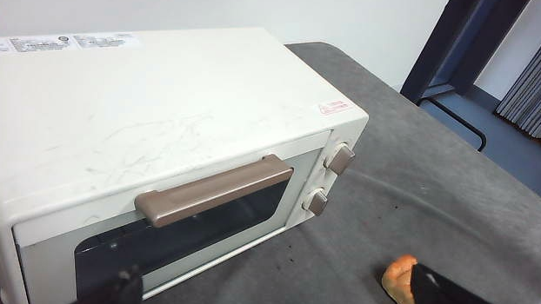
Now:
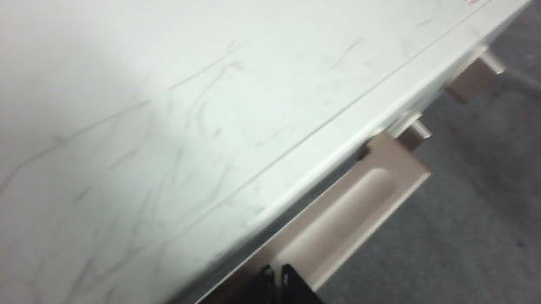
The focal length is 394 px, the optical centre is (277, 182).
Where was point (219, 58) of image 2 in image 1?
[204, 113]
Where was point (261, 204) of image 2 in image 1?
[211, 155]
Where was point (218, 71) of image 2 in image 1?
[202, 117]
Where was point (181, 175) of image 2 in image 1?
[181, 142]
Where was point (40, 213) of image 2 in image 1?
[128, 141]
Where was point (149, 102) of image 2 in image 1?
[173, 120]
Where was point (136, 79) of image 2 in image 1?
[169, 113]
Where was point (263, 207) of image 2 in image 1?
[211, 156]
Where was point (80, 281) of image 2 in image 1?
[139, 160]
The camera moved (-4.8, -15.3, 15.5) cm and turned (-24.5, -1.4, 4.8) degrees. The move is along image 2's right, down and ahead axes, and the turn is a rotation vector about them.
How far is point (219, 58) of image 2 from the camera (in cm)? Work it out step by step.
In image 1: (204, 113)
Lens distortion: small
Corrected for the turn = (204, 113) rotated by (24.5, 1.4, -4.8) degrees = (187, -79)
Parallax in y = -79 - 58 = -137 px
Pixels from centre = -79 - 182 = -261 px
Depth = (focal length * move down - pixels from centre * move ahead) / parallax = (394 * (-15.3) - (-261) * 15.5) / (-137) = (-6028.2 - (-4045.5)) / (-137) = -1982.7 / (-137) = 14.5 cm
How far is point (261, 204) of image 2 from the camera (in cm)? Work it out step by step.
In image 1: (211, 155)
Lens distortion: small
Corrected for the turn = (211, 155) rotated by (24.5, 1.4, -4.8) degrees = (203, -24)
Parallax in y = -24 - 204 = -228 px
Pixels from centre = -24 - 182 = -206 px
Depth = (focal length * move down - pixels from centre * move ahead) / parallax = (394 * (-15.3) - (-206) * 15.5) / (-228) = (-6028.2 - (-3193)) / (-228) = -2835.2 / (-228) = 12.4 cm
